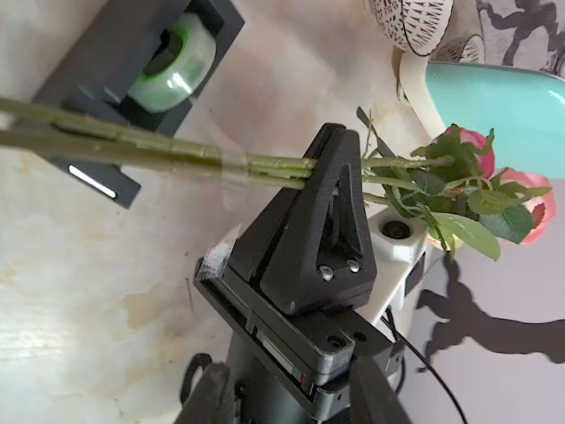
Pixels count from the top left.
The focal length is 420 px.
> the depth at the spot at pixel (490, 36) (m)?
Roughly 0.428 m
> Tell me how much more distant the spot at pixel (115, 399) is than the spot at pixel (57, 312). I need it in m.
Roughly 0.050 m
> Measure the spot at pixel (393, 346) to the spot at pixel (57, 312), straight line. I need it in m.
Roughly 0.190 m
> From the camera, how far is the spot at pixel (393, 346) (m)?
Roughly 0.208 m
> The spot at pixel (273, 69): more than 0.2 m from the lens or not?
Yes
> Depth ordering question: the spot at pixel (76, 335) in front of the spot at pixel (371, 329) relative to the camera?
No
